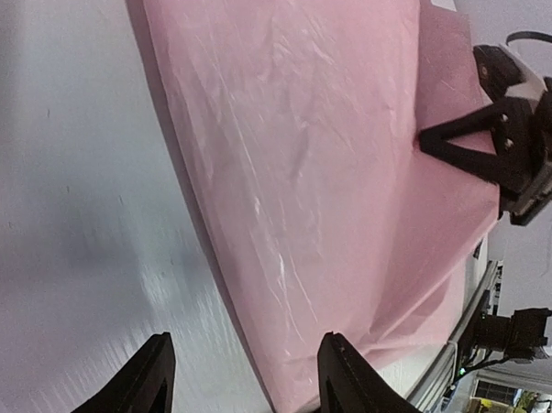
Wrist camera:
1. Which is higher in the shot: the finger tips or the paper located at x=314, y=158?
The paper located at x=314, y=158 is higher in the shot.
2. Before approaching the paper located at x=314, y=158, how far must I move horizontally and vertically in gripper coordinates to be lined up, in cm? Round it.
The alignment correction needed for the paper located at x=314, y=158 in the gripper's frame is 3 cm right and 3 cm up.
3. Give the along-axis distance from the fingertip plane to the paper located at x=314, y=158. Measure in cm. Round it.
In the gripper's forward direction, the gap from the tips to the paper located at x=314, y=158 measures 10 cm.
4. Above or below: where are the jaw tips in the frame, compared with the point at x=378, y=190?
In the frame, the jaw tips are below the point at x=378, y=190.
